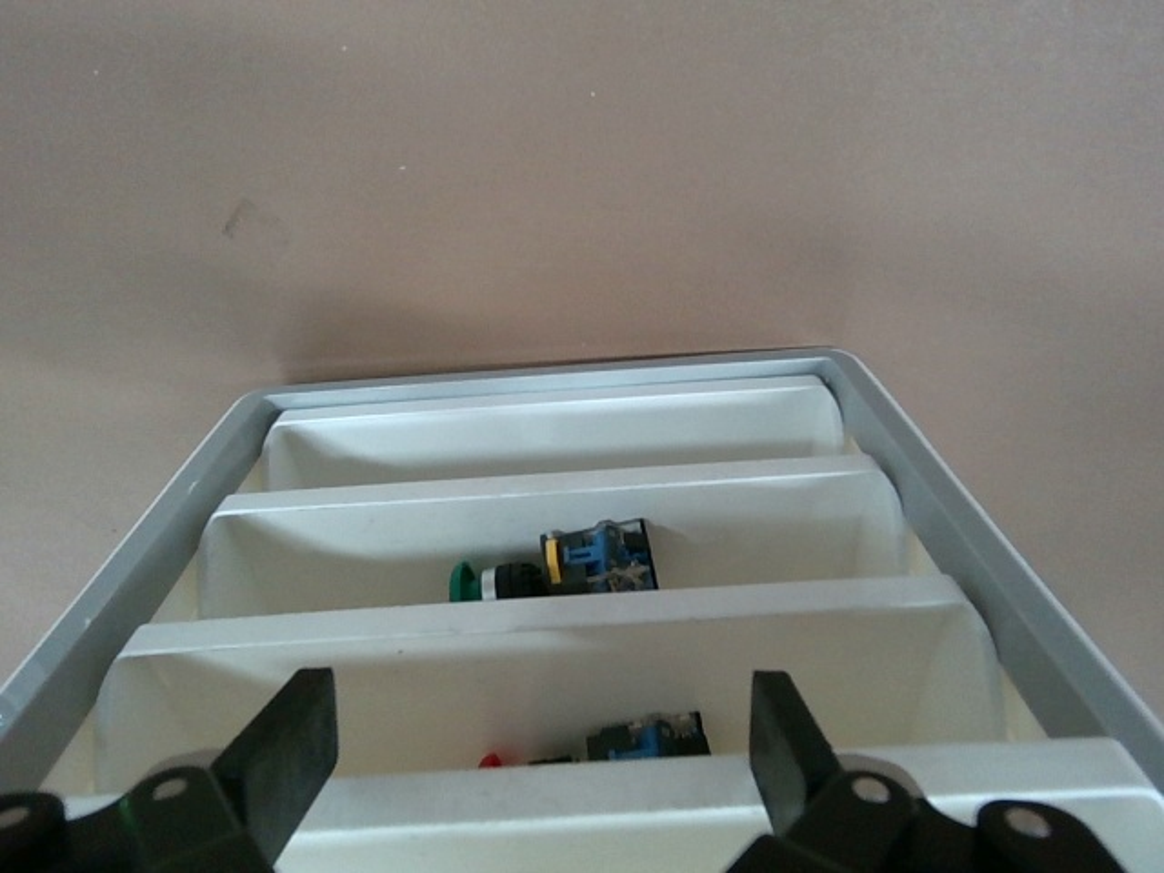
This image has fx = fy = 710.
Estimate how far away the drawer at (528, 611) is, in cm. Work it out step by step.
Physical size ~ 28.6 cm
Edges: (70, 611), (1063, 611)
Size in the image = 1063 - 70 = 993 px
Distance = focal length * physical size / size in the image = 710 * 28.6 / 993 = 20.4 cm
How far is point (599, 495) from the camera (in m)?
0.262
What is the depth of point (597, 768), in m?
0.159
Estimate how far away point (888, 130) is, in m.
0.277
